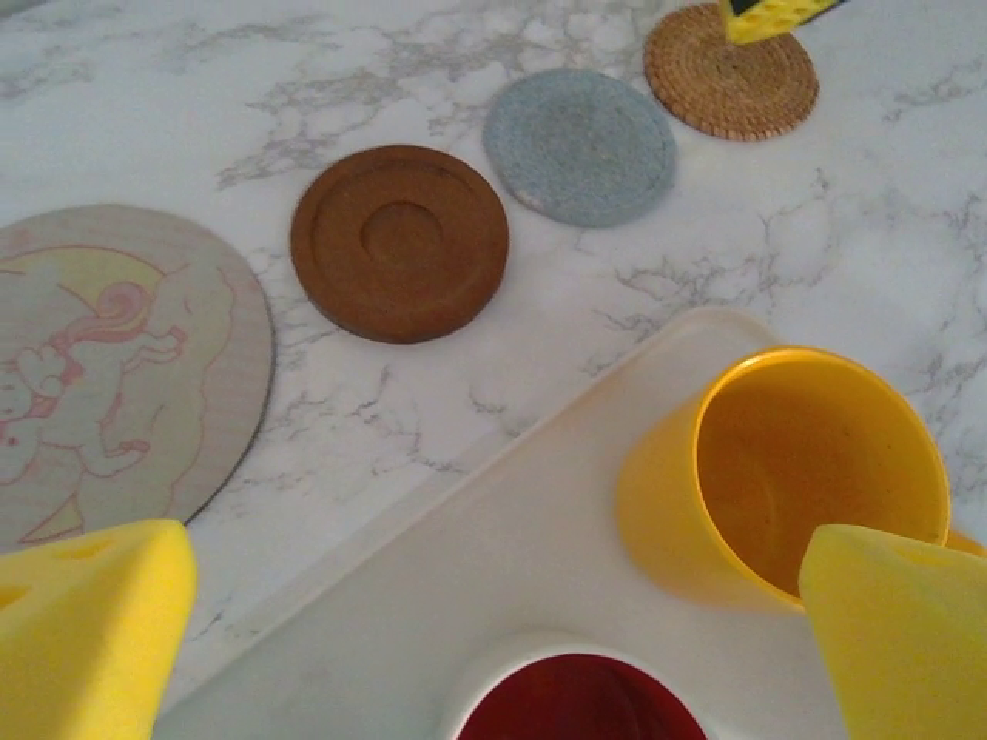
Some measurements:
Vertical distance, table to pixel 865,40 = 0 centimeters
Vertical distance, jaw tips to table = 17 centimeters
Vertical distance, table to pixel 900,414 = 10 centimeters
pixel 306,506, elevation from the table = 0 centimeters
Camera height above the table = 27 centimeters
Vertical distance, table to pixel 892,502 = 8 centimeters
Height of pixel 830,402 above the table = 8 centimeters
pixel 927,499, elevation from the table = 10 centimeters
